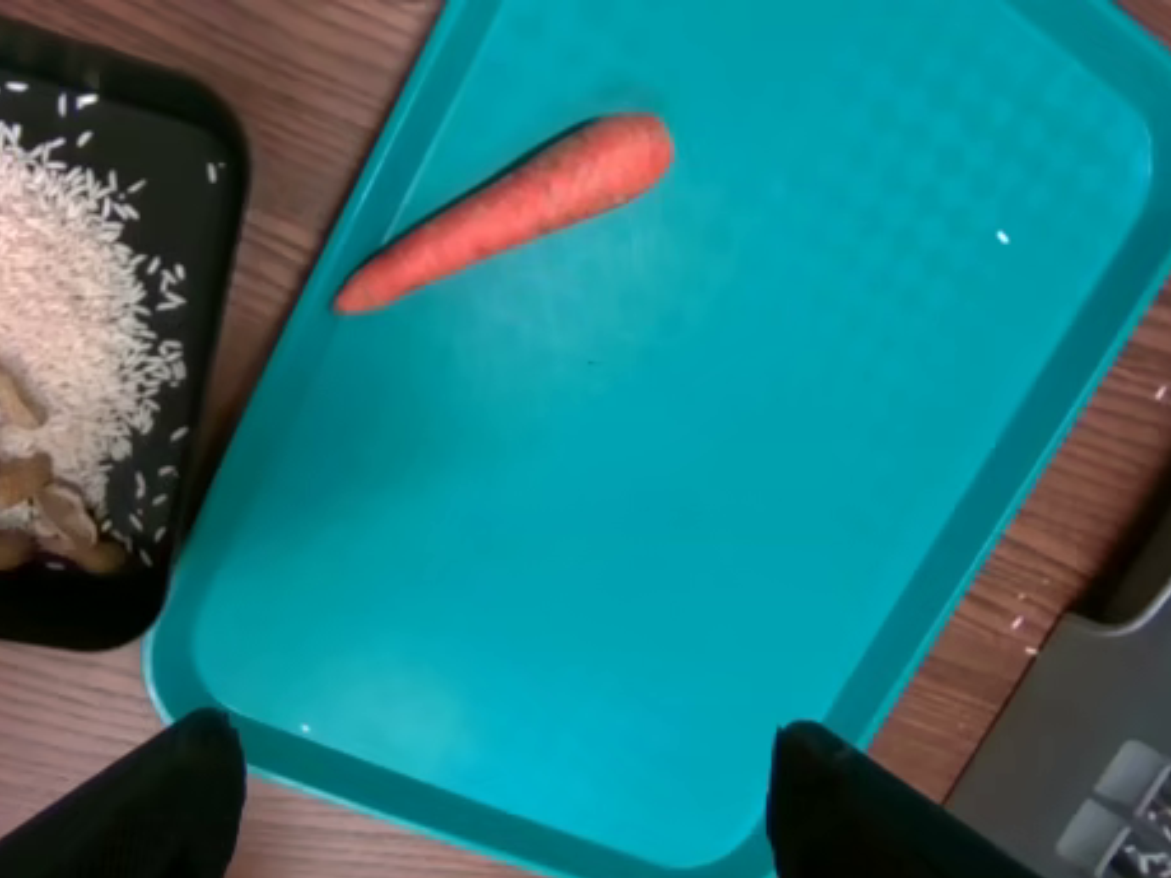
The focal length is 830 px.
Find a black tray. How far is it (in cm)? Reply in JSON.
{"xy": [164, 125], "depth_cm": 27.1}
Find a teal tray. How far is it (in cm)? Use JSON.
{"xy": [622, 484], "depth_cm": 33.3}
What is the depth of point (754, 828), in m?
0.390
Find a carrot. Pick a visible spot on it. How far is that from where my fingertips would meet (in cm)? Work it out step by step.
Where the fingertips would meet: pixel (500, 752), depth ≈ 9.5 cm
Carrot: pixel (604, 164), depth ≈ 27.5 cm
Forward = object depth − fingertip depth = 27.5 − 9.5 = 18.0 cm
Right of the fingertips ≈ 3.3 cm
Down from the fingertips ≈ -13.2 cm
Straight-line distance = √(forward² + right² + down²) = √(18.0² + 3.3² + (-13.2)²) = 22.6 cm
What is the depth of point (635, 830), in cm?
37.8
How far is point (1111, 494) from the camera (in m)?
0.382
